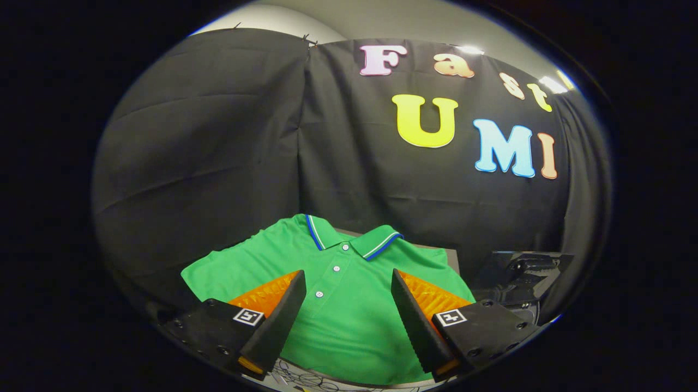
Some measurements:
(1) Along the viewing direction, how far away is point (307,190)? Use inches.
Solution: 34.7
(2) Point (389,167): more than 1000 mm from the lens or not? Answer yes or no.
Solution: no
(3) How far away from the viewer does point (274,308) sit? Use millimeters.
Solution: 79
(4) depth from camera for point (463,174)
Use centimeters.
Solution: 71.7
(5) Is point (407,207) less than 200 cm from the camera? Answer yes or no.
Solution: yes
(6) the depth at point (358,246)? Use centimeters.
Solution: 26.7
